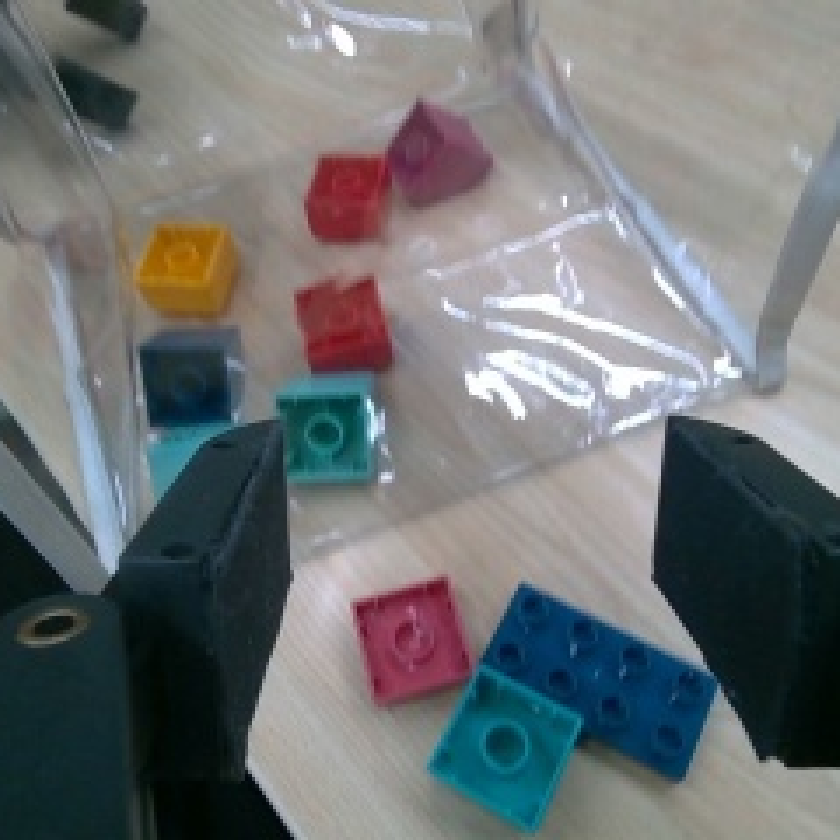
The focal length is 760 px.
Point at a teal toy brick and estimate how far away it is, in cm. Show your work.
Location: (509, 743)
Opposite edges: (453, 722), (560, 776)
Span in pixels = sqrt((560 - 453)**2 + (776 - 722)**2) = 120 px
True span ~ 3.2 cm
Distance from the camera = focal length * true span / span in pixels = 760 * 3.2 / 120 = 20.3 cm
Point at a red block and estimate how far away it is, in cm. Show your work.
Location: (414, 656)
Opposite edges: (398, 593), (425, 691)
Span in pixels = sqrt((425 - 398)**2 + (691 - 593)**2) = 102 px
True span ~ 3.1 cm
Distance from the camera = focal length * true span / span in pixels = 760 * 3.1 / 102 = 23.1 cm
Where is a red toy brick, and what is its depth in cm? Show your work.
Location: (355, 180)
Opposite edges: (348, 155), (348, 239)
Span in pixels = 239 - 155 = 84 px
True span ~ 3.8 cm
Distance from the camera = focal length * true span / span in pixels = 760 * 3.8 / 84 = 34.4 cm
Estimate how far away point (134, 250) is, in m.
0.344
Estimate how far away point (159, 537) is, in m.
0.075
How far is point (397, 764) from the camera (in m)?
0.222
